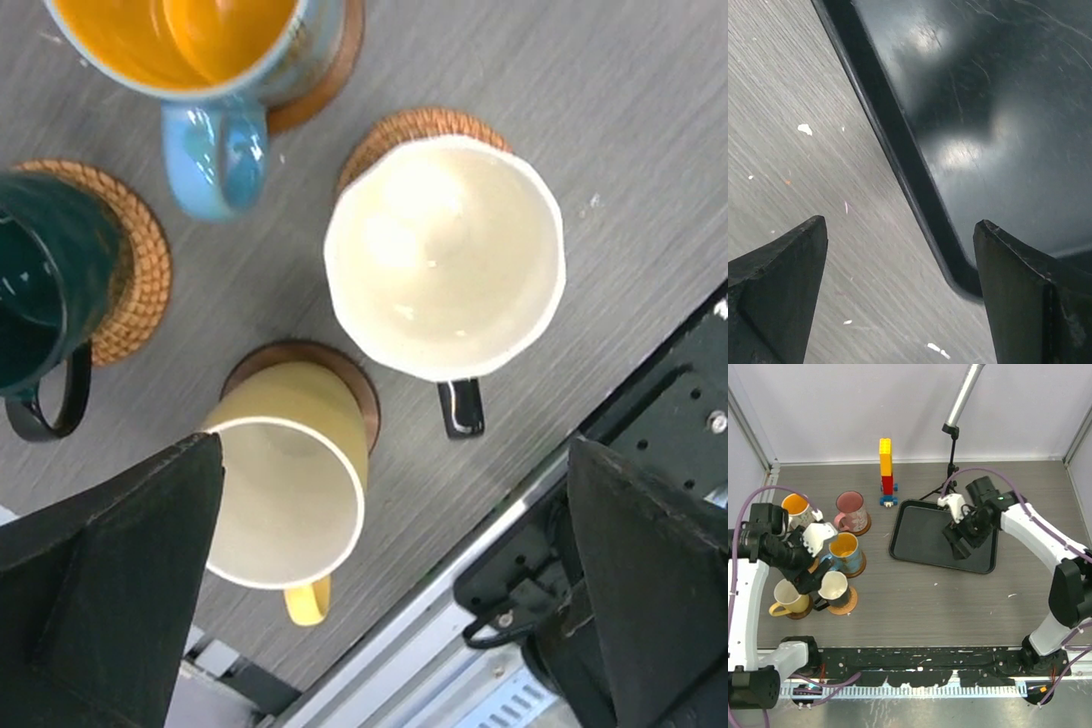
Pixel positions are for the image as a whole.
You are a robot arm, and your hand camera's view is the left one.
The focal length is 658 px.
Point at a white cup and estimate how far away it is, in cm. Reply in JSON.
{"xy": [443, 257], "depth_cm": 32.6}
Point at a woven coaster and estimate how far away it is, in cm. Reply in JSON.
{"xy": [132, 257], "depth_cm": 33.4}
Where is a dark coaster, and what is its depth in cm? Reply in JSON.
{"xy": [326, 362], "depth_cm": 35.6}
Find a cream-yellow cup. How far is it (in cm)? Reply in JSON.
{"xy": [284, 486], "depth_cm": 32.0}
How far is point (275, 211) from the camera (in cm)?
33.4
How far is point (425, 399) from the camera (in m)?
0.370
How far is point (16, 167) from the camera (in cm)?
32.0
